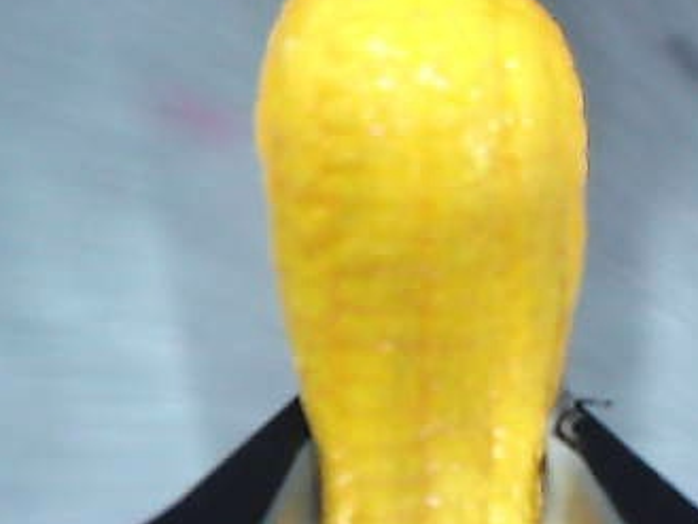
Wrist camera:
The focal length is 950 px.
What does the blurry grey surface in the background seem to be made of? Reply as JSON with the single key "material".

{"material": "metal"}

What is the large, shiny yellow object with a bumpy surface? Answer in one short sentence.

It looks like an ear of corn.

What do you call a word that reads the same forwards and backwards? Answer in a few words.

A palindrome

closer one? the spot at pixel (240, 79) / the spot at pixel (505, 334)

the spot at pixel (505, 334)

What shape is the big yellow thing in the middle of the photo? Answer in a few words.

Long, rounded top, narrowing downward

